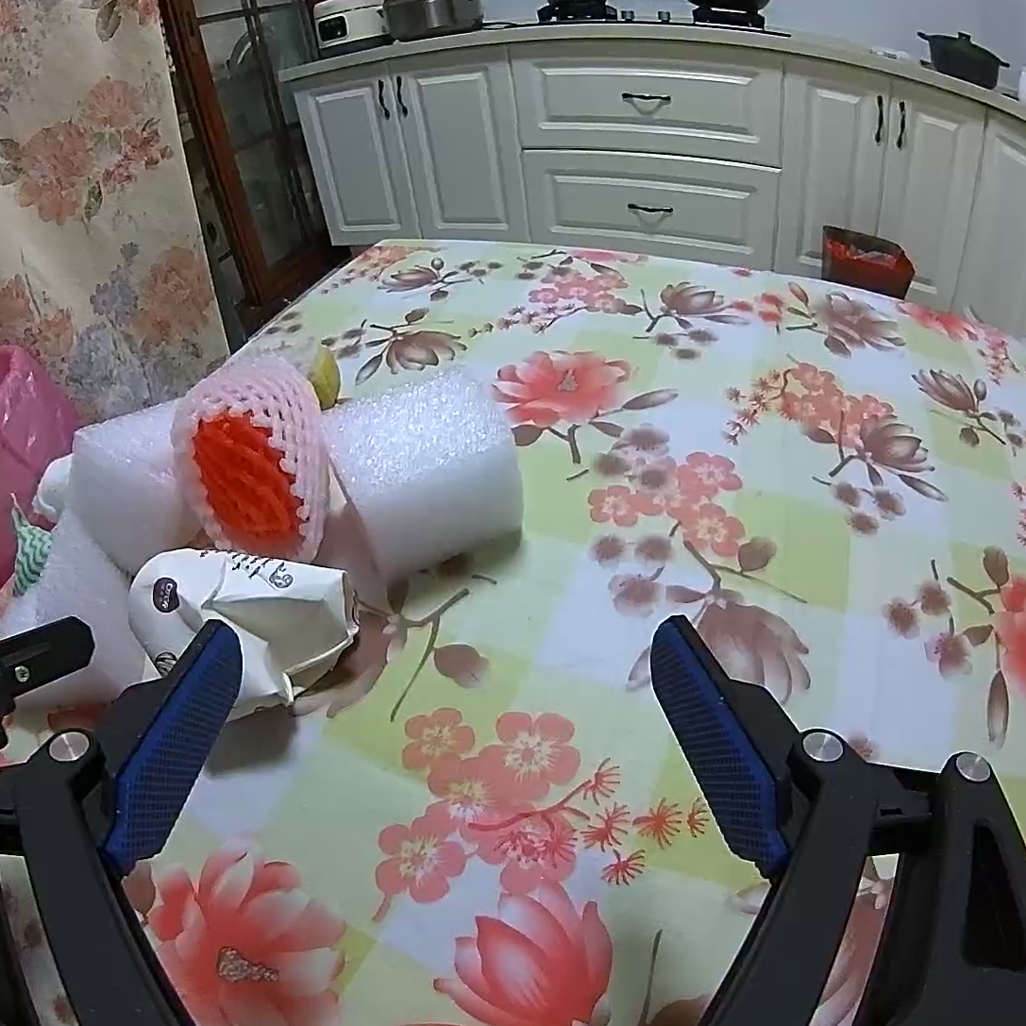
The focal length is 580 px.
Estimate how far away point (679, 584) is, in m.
0.21
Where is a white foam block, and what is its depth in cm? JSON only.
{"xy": [424, 459], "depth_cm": 21.6}
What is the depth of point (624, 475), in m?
0.26
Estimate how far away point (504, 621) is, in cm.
21.6
